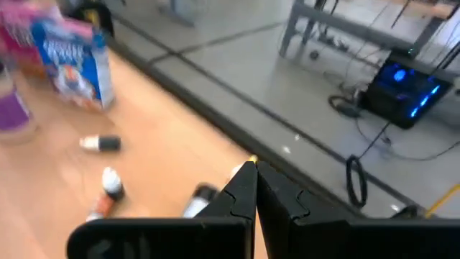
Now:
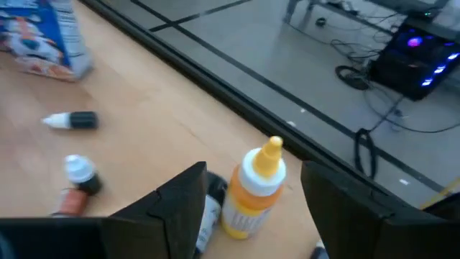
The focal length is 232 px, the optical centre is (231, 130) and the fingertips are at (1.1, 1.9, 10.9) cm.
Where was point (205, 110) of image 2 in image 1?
[206, 137]
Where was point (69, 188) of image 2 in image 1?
[102, 195]
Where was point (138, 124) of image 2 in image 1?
[152, 147]
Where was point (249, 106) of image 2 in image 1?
[243, 132]
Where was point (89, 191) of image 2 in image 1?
[115, 198]
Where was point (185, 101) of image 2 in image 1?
[189, 129]
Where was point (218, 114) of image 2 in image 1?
[217, 141]
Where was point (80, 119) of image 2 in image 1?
[108, 143]
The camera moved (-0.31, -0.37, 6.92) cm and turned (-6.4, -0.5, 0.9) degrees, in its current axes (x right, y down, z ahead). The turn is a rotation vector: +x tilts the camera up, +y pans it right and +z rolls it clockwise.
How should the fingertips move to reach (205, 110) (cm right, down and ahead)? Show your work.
Match in image 1: (206, 137)
Lens distortion: small
Without the rotation = (206, 137) rotated by (6.4, 0.5, -0.9) degrees = (208, 111)
Disparity in x = 208 - 205 = 3 px, too small to triangulate
Estimated depth: about 30.2 cm
Right of the camera = (x - centre x) * depth / focal length = (205 - 231) * 30.2 / 232 = -3.4 cm
Down from the camera = (y - centre y) * depth / focal length = (110 - 130) * 30.2 / 232 = -2.6 cm
From the fingertips = (right, down, depth) - fingertips = (-3.4, -2.6, 30.2) - (1.1, 1.9, 10.9) = (-4.5, -4.5, 19.3) cm
Between the fingers? no
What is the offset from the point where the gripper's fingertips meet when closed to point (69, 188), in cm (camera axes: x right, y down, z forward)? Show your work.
Match in image 1: (102, 195)
Lens distortion: small
Without the rotation = (102, 195) rotated by (6.4, 0.5, -0.9) degrees = (109, 169)
Disparity in x = 109 - 69 = 40 px
Pixels from centre = 109 - 231 = -122 px
Depth = (focal length * move right - pixels from centre * move ahead) / disparity = (232 * (-0.31) - (-122) * 6.92) / 40 = (-71.92 - (-844.24)) / 40 = 772.32 / 40 = 19.3 cm
Right of the camera = (x - centre x) * depth / focal length = (69 - 231) * 19.3 / 232 = -13.5 cm
Down from the camera = (y - centre y) * depth / focal length = (188 - 130) * 19.3 / 232 = 4.8 cm
From the fingertips = (right, down, depth) - fingertips = (-13.5, 4.8, 19.3) - (1.1, 1.9, 10.9) = (-14.6, 2.9, 8.4) cm
Between the fingers? no
